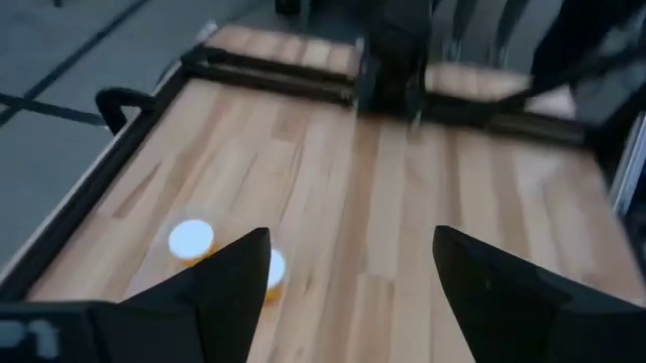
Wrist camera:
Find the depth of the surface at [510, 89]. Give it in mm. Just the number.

637

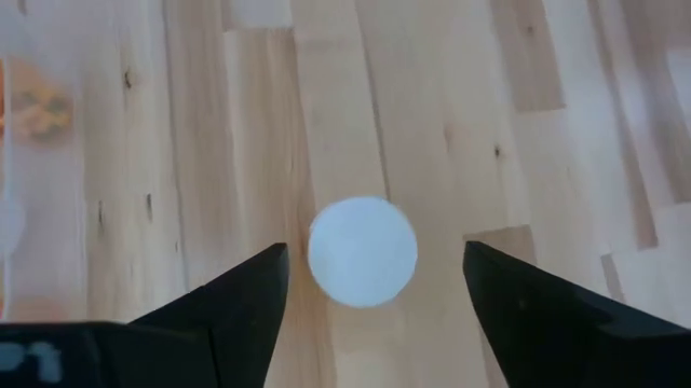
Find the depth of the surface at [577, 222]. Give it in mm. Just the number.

225

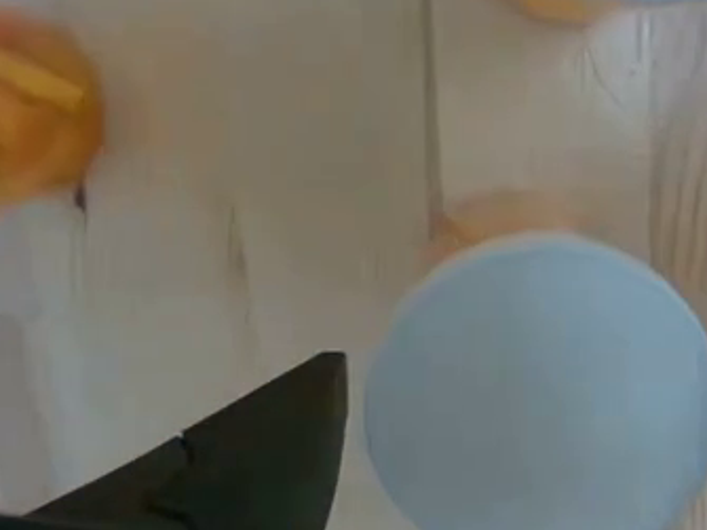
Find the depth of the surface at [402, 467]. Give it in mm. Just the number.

87

